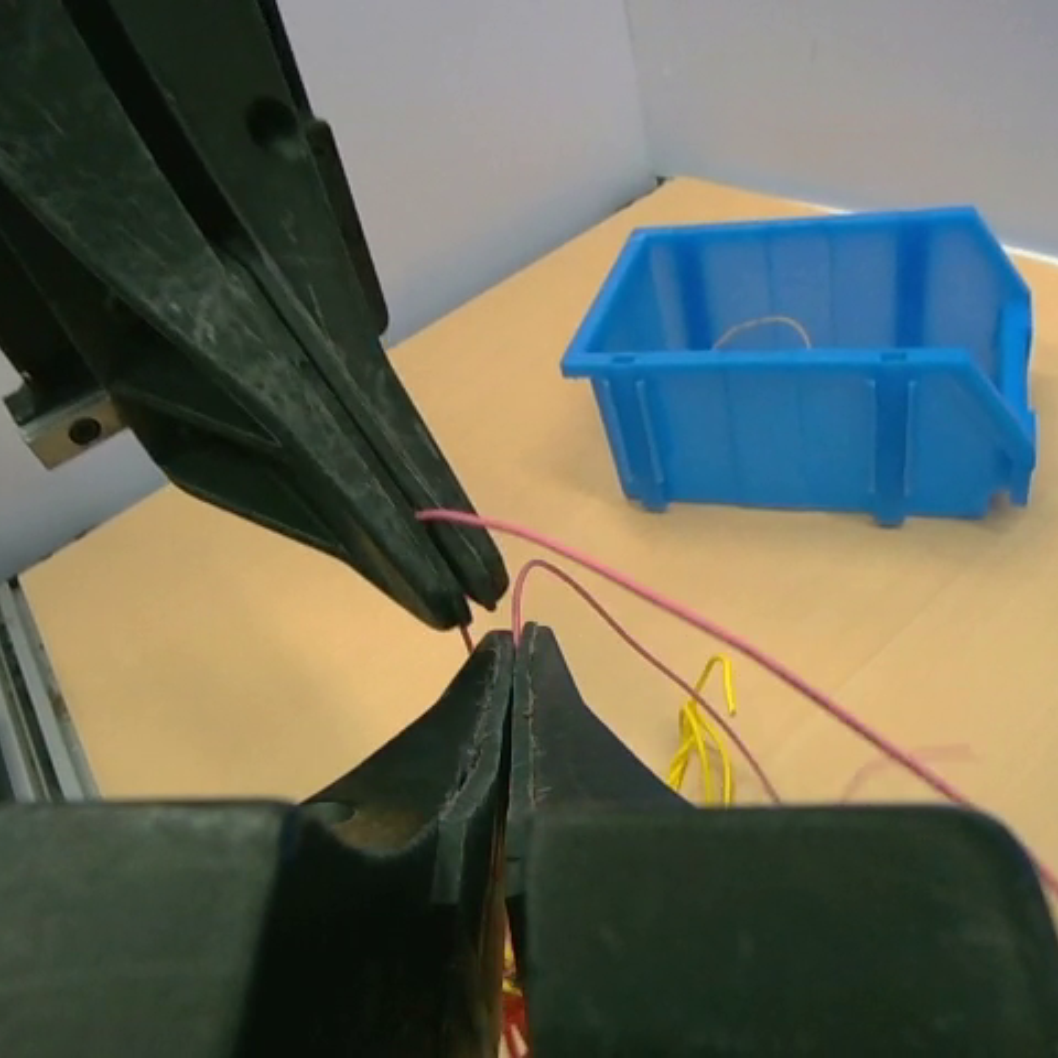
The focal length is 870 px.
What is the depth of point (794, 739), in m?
0.403
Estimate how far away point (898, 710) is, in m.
0.401
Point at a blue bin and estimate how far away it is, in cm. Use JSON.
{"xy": [827, 362], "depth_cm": 41.7}
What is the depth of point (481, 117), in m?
0.764
